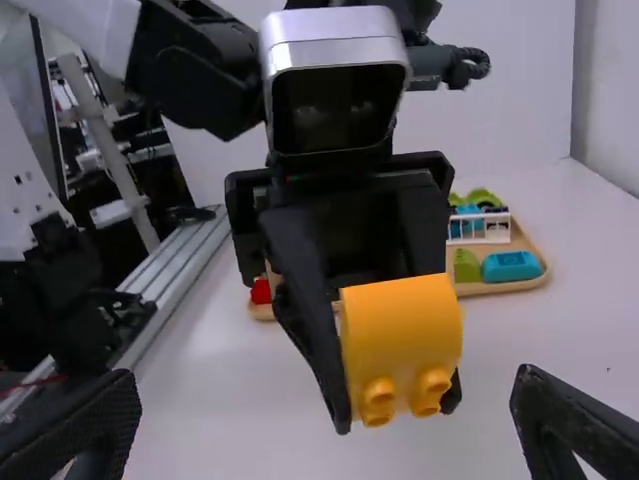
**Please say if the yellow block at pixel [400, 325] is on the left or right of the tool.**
Right.

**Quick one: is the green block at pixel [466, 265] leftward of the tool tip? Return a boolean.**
False

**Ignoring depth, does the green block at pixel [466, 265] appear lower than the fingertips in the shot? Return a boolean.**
False.

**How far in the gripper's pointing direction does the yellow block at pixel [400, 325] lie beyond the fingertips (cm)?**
Approximately 2.0 cm.

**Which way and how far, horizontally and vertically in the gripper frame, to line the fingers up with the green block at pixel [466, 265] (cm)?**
17.3 cm right / 15.6 cm down.

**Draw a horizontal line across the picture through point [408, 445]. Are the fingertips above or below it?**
Above.

